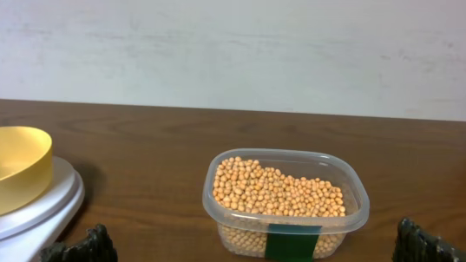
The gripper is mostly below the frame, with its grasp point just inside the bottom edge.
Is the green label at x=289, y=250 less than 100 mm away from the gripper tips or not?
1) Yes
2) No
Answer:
2
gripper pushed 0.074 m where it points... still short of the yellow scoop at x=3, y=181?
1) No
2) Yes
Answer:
2
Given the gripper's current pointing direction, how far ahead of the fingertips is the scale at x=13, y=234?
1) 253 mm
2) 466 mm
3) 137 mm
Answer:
3
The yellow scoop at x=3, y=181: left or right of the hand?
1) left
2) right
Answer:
1
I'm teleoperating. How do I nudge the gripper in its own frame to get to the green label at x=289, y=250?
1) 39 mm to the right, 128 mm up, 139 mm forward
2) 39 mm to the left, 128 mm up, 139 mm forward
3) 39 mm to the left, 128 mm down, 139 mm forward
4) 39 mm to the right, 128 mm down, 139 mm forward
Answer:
4
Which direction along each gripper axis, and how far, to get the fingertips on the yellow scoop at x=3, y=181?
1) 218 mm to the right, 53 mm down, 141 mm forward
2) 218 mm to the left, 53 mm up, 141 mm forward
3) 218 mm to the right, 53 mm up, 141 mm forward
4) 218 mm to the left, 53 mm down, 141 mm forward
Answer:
4
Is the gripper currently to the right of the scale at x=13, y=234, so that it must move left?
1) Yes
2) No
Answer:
1
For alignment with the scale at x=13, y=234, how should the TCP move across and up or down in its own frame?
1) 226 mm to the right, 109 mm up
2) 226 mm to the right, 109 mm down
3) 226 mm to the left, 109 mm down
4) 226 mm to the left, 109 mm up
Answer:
3
